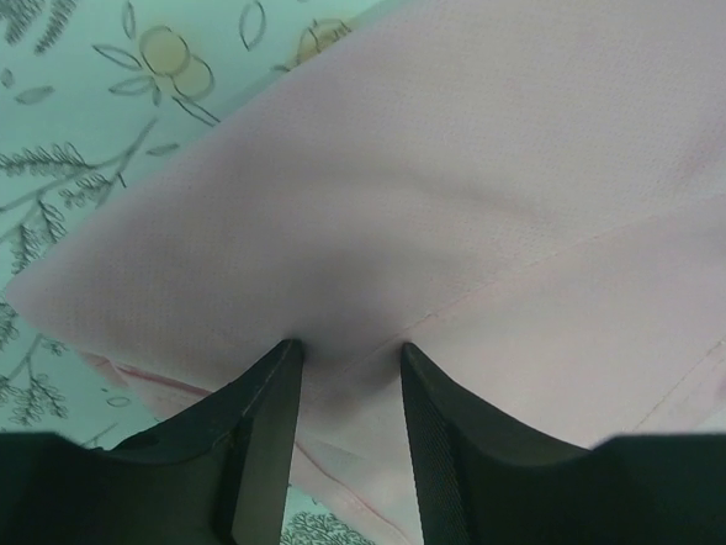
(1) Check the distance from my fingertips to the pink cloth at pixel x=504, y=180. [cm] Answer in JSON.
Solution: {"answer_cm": 6.7}
